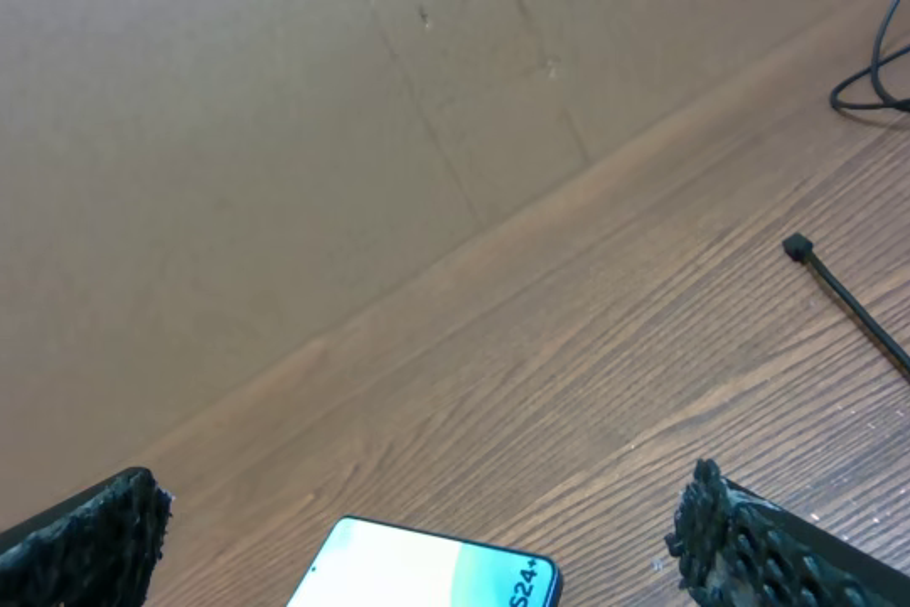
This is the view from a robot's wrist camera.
Along the approach axis only, how far from the fingertips to the phone? [centimetres] Tell me briefly.
Looks like 13.9 centimetres.

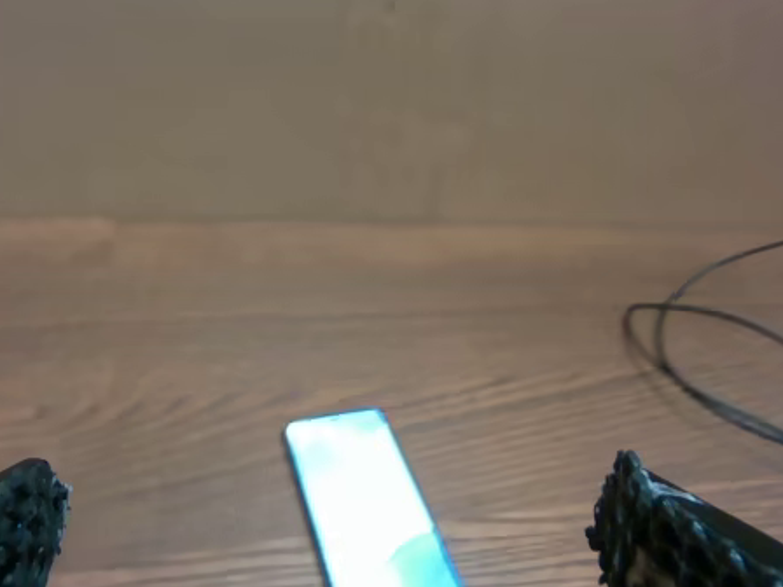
Along the approach axis only, how far from the fingertips to the phone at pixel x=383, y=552? [centimetres] Tell me briefly.
Looks like 16.4 centimetres.

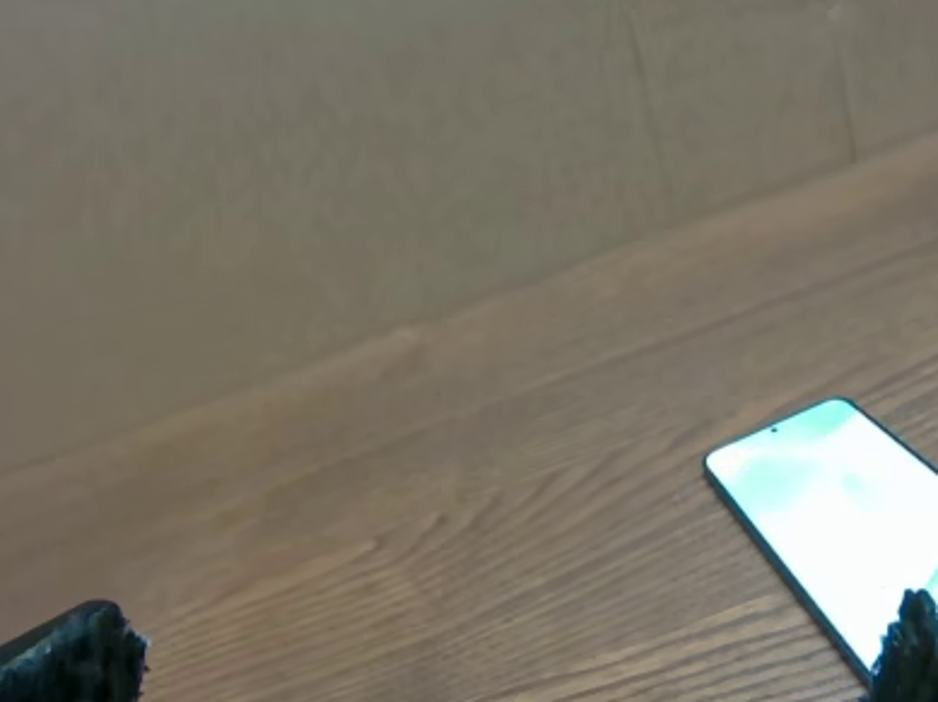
Along the approach axis only, how far from the fingertips to the phone? [centimetres] Tell me briefly.
Looks like 17.0 centimetres.

